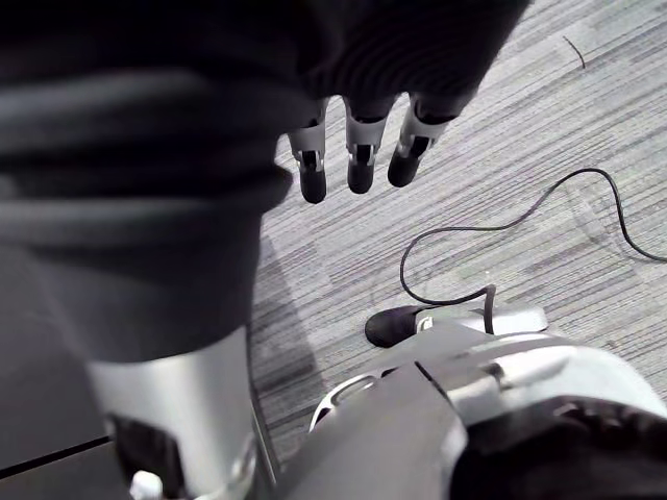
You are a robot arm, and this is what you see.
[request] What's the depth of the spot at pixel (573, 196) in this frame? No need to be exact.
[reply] Somewhere near 57 cm.
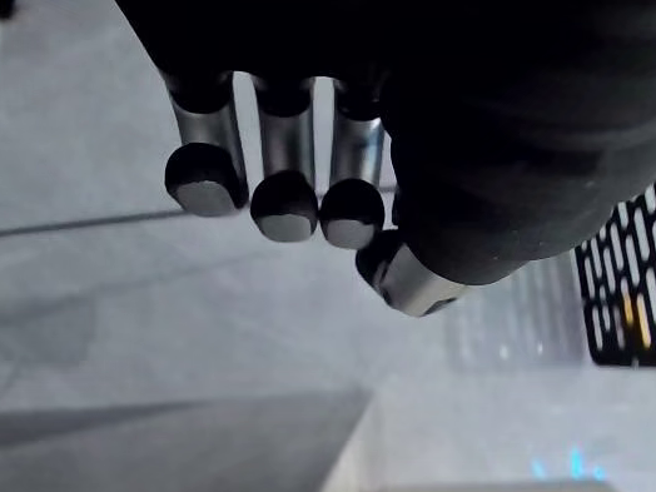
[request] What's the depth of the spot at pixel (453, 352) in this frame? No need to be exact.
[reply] Somewhere near 31 cm.
